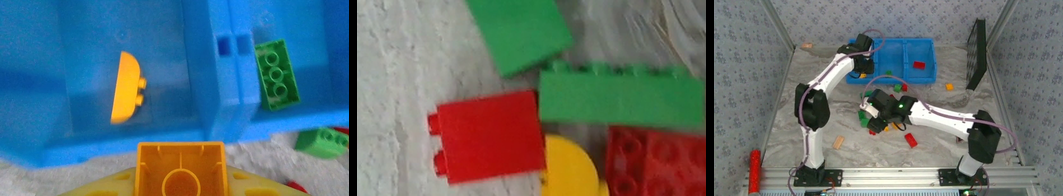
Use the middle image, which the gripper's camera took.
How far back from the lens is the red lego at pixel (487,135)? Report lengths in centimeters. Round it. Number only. 19
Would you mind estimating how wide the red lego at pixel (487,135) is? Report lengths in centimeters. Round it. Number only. 4
